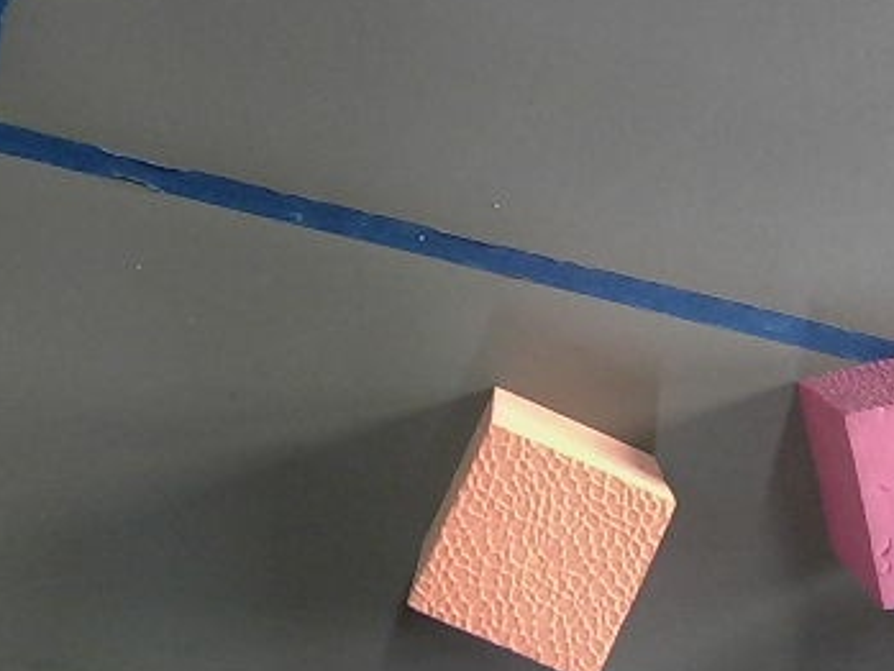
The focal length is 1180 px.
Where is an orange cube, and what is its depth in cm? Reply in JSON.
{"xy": [554, 518], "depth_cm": 34.5}
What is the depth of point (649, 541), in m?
0.347
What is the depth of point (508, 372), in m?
0.402
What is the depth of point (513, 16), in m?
0.397
